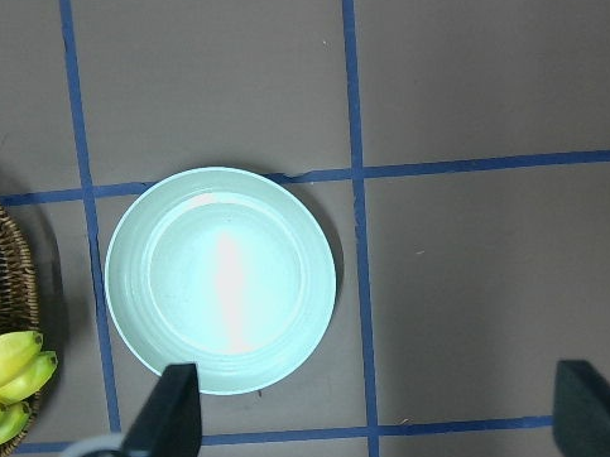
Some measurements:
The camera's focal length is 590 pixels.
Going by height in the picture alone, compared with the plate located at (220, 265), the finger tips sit lower.
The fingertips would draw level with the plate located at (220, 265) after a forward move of 351 millimeters.
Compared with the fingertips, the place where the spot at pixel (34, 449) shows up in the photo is lower.
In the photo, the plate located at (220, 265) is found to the left of the gripper.
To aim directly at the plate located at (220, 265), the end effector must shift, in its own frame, down.
